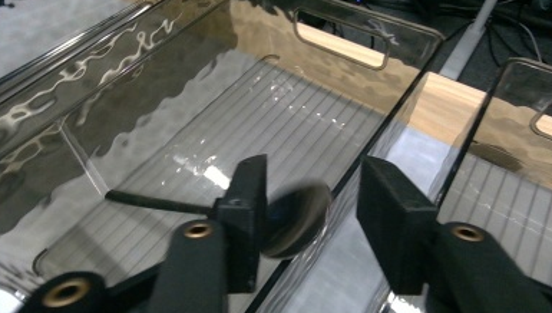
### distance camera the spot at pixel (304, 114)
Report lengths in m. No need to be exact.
I'd estimate 0.26 m.

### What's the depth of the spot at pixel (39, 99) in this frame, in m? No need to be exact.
0.19 m, roughly.

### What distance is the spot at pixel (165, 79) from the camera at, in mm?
Maybe 223 mm.

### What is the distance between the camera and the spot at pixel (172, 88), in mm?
Close to 233 mm.

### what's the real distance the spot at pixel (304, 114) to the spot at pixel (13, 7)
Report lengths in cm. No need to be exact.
~28 cm

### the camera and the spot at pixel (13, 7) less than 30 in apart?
Yes

